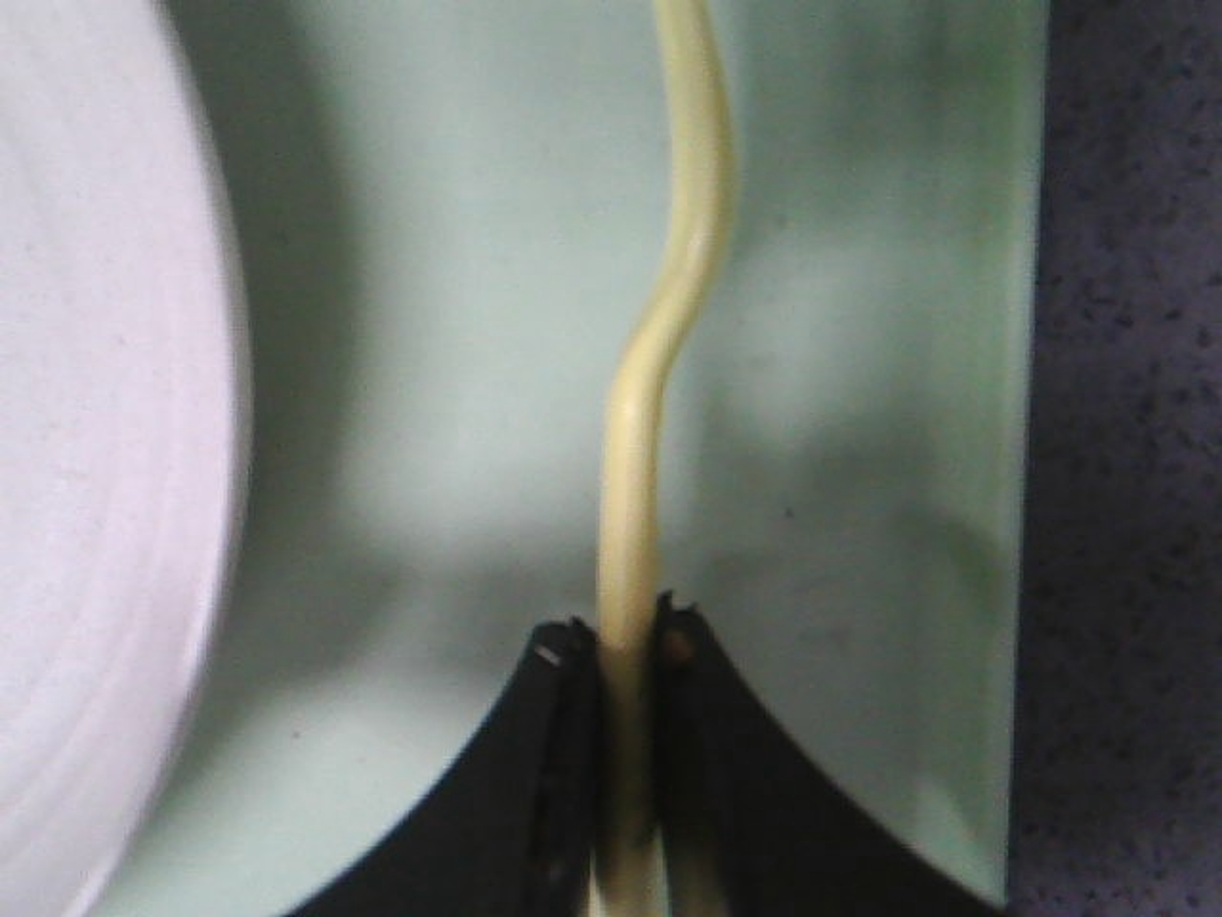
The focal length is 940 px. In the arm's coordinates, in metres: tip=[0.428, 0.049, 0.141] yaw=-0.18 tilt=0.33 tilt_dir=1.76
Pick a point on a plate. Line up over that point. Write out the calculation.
Plate: at (447, 167)
Going straight down, the gripper lands at: (629, 694)
Gap right in the picture ≈ -0.027 m
Gap up in the picture ≈ 0.070 m
Picture right, in the arm's axes = (cos(yaw), sin(yaw)) = (cos(-0.18), sin(-0.18)) = (0.984, -0.179)
Picture up, in the arm's axes = (-sin(yaw), cos(yaw)) = (0.179, 0.984)
Move = gap right · picture right + gap up · picture up = -0.027 · (0.984, -0.179) + 0.070 · (0.179, 0.984) = (-0.014, 0.074) m
Goal = tip + move = (0.428, 0.049) + (-0.014, 0.074) = (0.414, 0.123) m
Distance to move = √((-0.014)² + 0.074²) = 0.075 m
Lined up before moving (within 0.02 m)? 0.075 ≥ 0.02, so no
